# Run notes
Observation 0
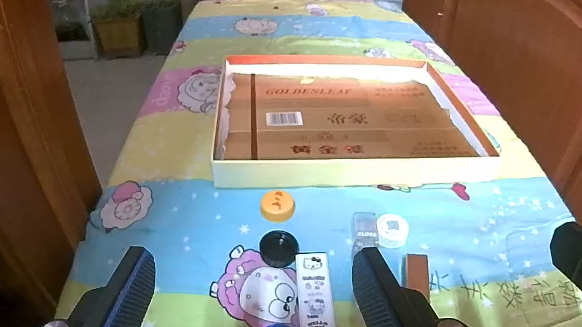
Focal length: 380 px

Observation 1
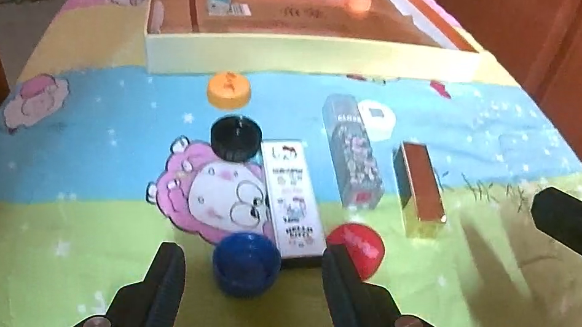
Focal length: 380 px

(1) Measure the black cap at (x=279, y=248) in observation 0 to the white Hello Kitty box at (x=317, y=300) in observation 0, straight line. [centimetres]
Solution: 6 cm
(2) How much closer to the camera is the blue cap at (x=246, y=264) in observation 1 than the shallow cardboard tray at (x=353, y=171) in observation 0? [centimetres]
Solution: 18 cm
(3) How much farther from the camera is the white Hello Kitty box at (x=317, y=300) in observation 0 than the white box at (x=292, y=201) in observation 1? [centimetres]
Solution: 6 cm
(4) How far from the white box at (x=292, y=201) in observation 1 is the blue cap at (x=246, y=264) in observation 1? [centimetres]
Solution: 5 cm
